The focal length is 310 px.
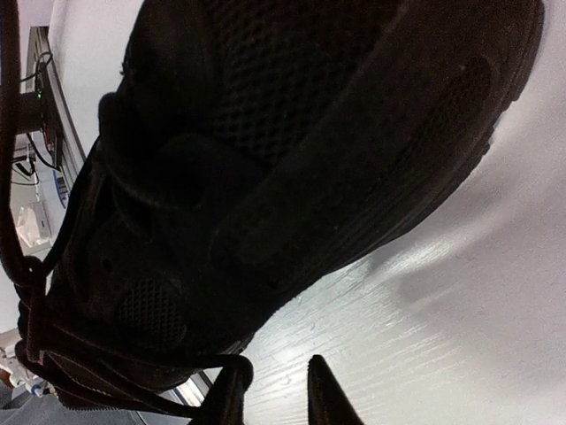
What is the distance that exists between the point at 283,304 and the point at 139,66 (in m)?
0.062

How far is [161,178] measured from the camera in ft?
0.156

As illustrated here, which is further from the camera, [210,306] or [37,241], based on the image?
[37,241]

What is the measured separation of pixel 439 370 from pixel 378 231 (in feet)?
0.270

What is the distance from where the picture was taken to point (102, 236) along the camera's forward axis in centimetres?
6.1

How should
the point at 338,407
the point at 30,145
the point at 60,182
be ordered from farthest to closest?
the point at 30,145 > the point at 60,182 > the point at 338,407

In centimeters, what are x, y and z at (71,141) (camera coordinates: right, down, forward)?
(-25.4, -8.9, 31.2)

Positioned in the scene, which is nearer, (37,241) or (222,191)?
(222,191)

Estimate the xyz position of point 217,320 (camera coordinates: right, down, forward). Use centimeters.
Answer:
(-1.4, 2.5, 6.7)

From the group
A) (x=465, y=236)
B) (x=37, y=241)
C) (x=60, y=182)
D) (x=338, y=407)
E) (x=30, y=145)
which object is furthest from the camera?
(x=37, y=241)

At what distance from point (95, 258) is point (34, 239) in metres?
0.794

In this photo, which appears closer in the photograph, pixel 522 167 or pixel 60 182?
pixel 522 167

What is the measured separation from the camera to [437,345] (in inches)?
3.88

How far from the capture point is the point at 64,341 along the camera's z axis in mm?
68

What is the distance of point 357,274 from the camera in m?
0.115

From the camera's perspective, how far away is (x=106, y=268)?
0.207 feet

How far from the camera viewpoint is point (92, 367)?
0.232 ft

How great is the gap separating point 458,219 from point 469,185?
0.011m

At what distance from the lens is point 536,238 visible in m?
0.069

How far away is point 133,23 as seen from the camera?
175 millimetres

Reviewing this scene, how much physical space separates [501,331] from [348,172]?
0.298 ft

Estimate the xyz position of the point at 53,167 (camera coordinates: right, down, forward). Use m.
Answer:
(-0.354, -0.072, 0.392)

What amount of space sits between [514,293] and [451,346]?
0.033 m
